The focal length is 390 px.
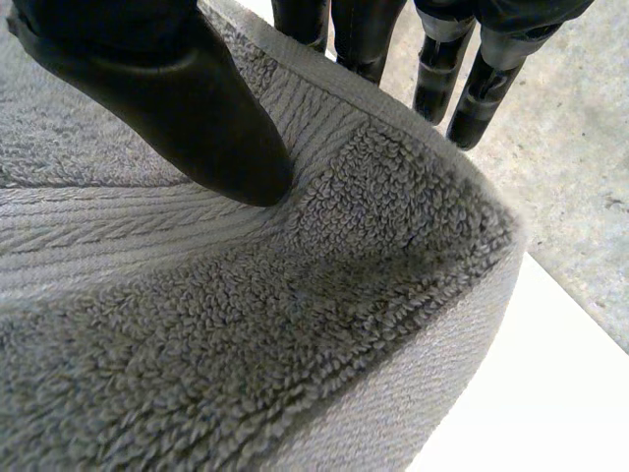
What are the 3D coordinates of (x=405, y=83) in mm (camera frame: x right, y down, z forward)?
(141, -224, 579)

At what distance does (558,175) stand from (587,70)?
120 mm

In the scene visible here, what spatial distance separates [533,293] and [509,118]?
22.6 centimetres

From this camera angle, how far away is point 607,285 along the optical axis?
44.6 cm

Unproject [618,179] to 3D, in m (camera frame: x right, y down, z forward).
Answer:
(0.344, -0.060, 0.429)

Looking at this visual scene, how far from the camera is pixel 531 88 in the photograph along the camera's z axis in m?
0.47

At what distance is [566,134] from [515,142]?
0.06 metres

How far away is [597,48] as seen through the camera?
0.43 meters

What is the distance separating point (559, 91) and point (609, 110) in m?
0.06

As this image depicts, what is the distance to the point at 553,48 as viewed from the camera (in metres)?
0.46

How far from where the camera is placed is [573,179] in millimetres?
456

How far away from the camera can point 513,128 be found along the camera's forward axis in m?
0.49

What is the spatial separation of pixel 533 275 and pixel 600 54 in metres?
0.26

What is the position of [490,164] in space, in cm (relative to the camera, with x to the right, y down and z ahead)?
(23.9, -9.1, 51.4)

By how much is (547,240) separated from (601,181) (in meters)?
0.09

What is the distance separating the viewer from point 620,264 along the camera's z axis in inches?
17.20

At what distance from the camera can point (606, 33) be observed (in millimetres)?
423

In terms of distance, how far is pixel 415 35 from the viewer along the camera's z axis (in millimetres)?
561
